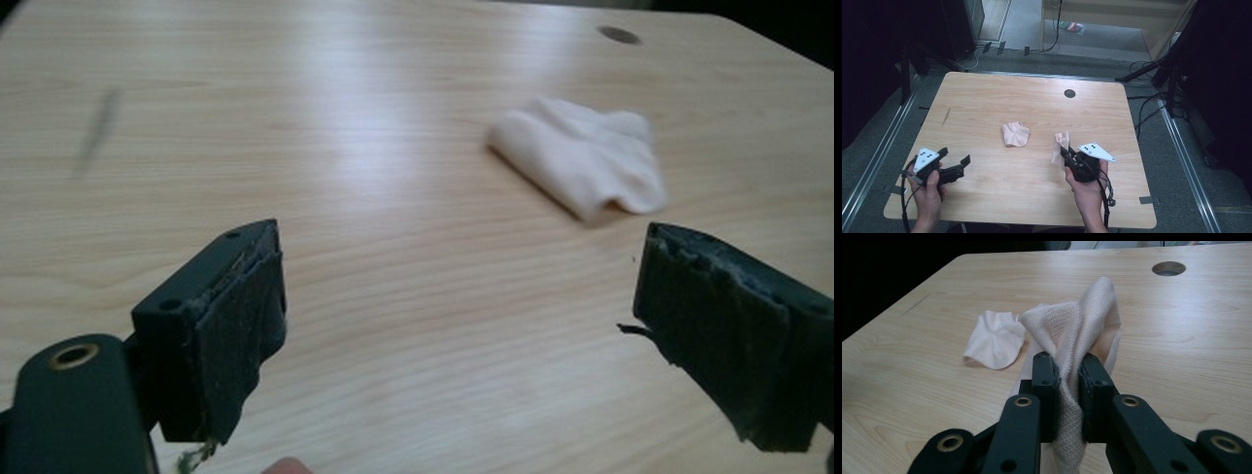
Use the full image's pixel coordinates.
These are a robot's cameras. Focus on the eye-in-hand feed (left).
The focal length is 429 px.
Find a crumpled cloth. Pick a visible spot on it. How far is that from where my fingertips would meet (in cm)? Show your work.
Where the fingertips would meet: at (453, 265), depth: about 11.4 cm
Crumpled cloth: at (579, 162), depth: about 24.2 cm
Forward = object depth - fingertip depth = 24.2 - 11.4 = 12.8 cm
Right of the fingertips: about 8.2 cm
Down from the fingertips: about -5.0 cm
Distance = sqrt(forward^2 + right^2 + down^2) = sqrt(12.8^2 + 8.2^2 + (-5.0)^2) = 16.0 cm
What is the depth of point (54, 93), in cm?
23.9
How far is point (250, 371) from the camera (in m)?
0.079
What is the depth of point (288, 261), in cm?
18.5
